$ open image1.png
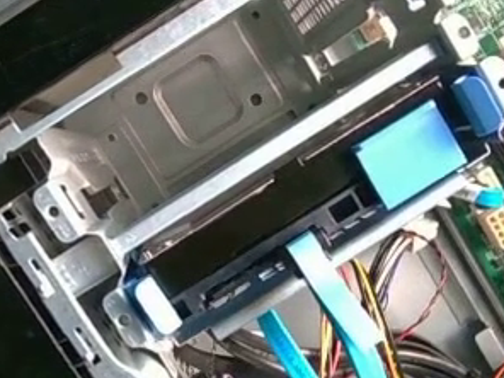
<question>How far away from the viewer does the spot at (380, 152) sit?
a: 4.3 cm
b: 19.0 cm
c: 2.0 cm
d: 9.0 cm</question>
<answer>b</answer>
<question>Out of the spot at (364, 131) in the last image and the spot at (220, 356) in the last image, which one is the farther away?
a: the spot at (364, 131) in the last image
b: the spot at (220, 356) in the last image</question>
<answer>b</answer>
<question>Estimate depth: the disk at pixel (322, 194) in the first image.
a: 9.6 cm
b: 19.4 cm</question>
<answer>b</answer>
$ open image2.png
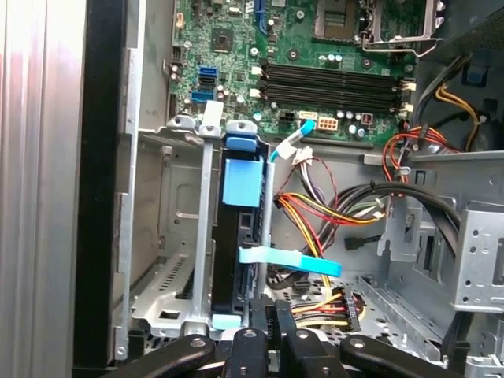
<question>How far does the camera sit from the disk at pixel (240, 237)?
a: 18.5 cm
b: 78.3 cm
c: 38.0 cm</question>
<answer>a</answer>
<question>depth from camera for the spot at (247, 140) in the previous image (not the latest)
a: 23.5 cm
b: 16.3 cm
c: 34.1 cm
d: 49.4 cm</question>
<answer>c</answer>
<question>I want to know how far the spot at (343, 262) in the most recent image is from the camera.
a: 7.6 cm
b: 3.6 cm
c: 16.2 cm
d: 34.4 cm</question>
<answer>d</answer>
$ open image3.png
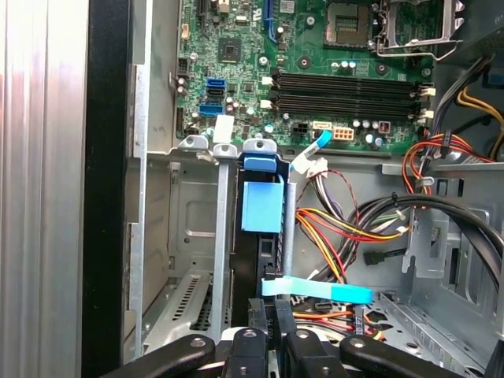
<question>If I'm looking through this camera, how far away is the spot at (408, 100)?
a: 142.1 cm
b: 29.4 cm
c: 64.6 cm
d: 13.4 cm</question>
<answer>b</answer>
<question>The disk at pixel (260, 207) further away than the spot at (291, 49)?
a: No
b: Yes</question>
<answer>a</answer>
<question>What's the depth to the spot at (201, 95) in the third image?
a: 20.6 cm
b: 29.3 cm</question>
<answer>b</answer>
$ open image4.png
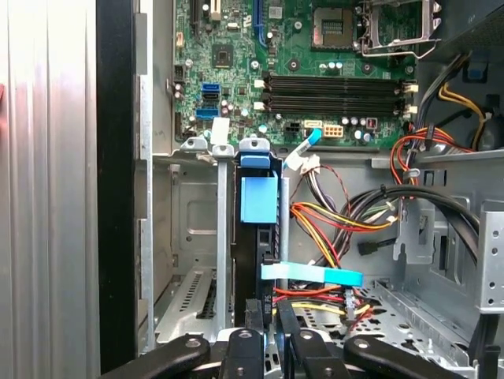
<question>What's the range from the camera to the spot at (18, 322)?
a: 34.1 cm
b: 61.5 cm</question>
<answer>a</answer>
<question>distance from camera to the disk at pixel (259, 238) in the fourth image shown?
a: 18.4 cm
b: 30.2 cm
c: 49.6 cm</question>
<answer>a</answer>
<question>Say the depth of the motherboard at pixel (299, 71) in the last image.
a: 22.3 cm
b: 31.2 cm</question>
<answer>b</answer>
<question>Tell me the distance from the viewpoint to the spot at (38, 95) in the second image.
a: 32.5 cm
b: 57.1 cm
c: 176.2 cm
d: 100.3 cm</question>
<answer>a</answer>
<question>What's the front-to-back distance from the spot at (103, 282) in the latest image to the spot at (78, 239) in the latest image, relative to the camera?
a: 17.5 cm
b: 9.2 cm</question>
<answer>a</answer>
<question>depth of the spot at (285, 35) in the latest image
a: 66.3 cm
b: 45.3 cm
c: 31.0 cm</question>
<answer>c</answer>
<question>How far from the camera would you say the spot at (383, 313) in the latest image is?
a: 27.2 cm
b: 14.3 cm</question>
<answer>a</answer>
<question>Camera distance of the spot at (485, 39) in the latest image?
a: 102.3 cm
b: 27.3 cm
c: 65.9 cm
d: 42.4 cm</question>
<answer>b</answer>
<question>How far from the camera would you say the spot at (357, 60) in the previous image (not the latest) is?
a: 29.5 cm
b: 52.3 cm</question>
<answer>a</answer>
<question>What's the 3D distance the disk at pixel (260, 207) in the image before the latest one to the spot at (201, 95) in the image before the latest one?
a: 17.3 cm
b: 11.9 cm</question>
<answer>a</answer>
